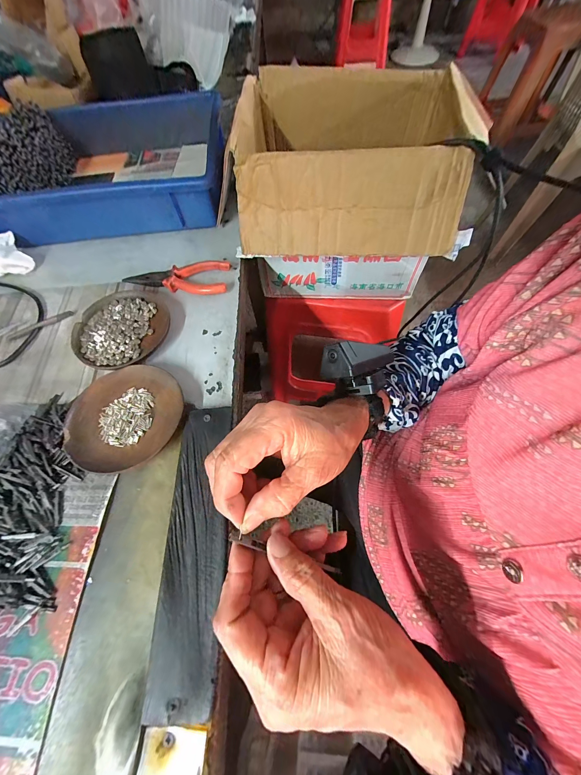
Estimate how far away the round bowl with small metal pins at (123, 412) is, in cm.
28.2
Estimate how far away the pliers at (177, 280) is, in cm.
37.2
